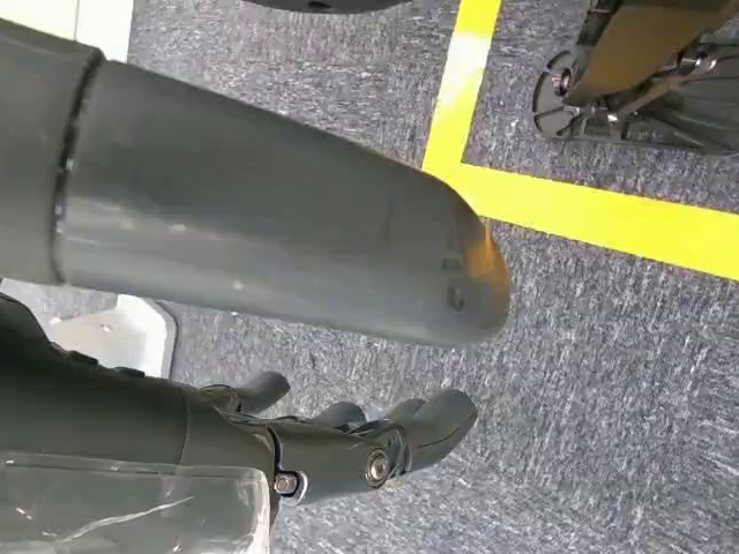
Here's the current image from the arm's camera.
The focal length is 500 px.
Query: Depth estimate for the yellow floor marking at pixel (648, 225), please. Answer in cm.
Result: 53 cm
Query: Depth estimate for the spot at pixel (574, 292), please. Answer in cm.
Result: 58 cm
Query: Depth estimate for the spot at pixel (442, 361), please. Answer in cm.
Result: 69 cm
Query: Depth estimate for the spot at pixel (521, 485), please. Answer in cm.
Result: 62 cm
